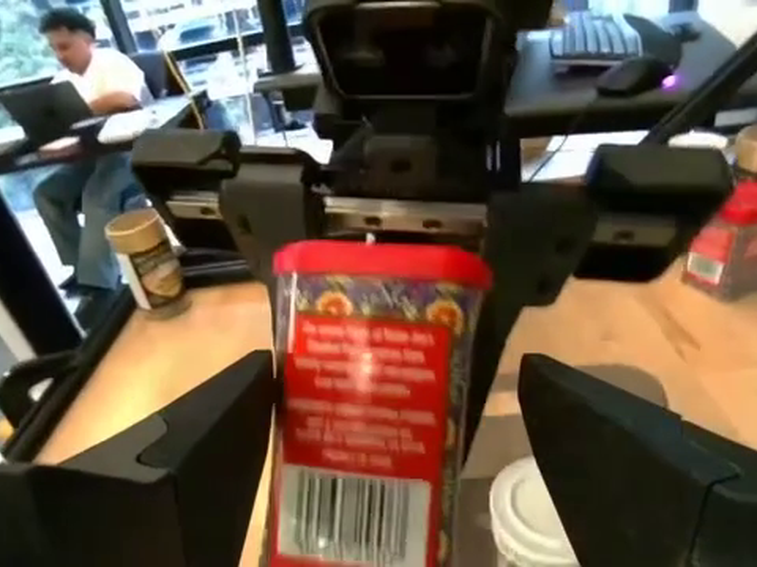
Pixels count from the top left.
The estimated distance from the tan-brown-lidded jar near [136, 230] to the red lid near [311, 257] is 0.459 m.
The range from the camera to the white-lidded jar near [529, 534] is 0.187 m.
Measured across, the tan-brown-lidded jar near [136, 230] comes to 0.054 m.
